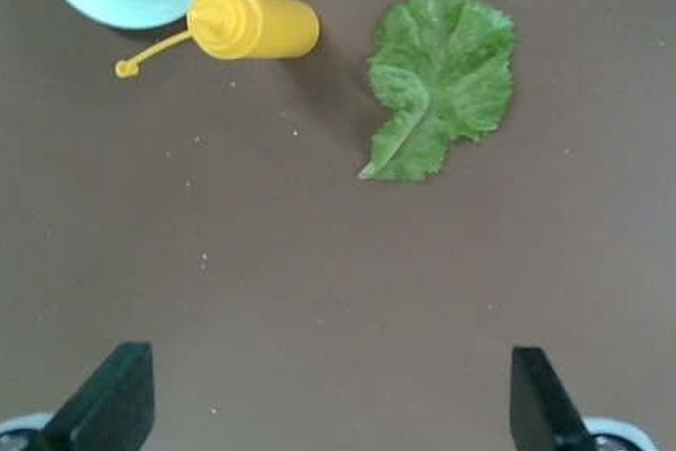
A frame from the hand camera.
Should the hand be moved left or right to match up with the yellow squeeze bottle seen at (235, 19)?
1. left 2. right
1. left

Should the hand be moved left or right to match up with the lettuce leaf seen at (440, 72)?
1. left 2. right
2. right

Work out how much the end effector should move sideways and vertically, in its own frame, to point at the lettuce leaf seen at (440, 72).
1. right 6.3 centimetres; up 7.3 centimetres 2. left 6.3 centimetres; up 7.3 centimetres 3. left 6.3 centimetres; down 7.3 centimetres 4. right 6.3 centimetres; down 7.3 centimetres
1. right 6.3 centimetres; up 7.3 centimetres

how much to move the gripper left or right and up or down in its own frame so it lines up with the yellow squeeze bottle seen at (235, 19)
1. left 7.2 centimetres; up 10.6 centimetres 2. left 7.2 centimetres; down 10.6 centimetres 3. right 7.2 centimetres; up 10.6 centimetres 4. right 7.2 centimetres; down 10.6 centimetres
1. left 7.2 centimetres; up 10.6 centimetres

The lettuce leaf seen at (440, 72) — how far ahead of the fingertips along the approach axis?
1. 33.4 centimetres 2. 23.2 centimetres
1. 33.4 centimetres

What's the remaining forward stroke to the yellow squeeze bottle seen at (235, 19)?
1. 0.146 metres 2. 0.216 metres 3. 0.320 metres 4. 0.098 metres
2. 0.216 metres

